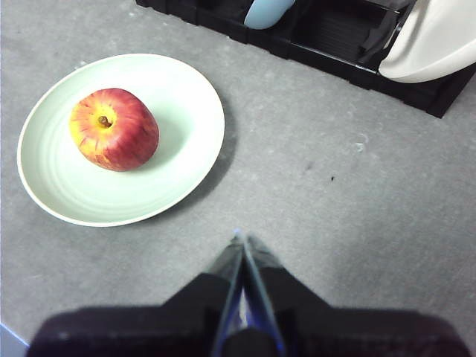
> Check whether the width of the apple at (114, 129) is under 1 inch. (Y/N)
N.
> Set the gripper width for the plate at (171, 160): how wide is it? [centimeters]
19.5 centimeters
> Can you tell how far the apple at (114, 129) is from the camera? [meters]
Estimated at 0.275 meters.
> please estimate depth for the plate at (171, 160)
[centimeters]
The camera is 33.3 centimeters from the plate at (171, 160).
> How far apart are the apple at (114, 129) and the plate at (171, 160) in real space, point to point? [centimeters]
About 7.0 centimeters apart.
